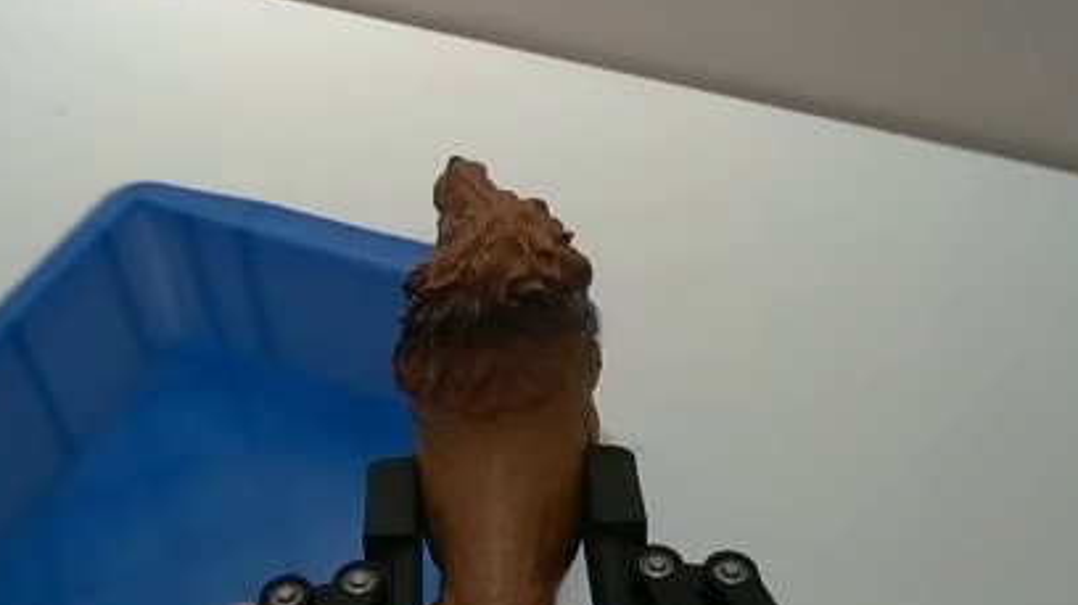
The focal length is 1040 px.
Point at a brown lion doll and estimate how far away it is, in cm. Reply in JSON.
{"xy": [500, 384], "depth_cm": 15.9}
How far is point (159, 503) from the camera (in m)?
0.348
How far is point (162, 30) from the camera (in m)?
0.587
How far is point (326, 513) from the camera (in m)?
0.343
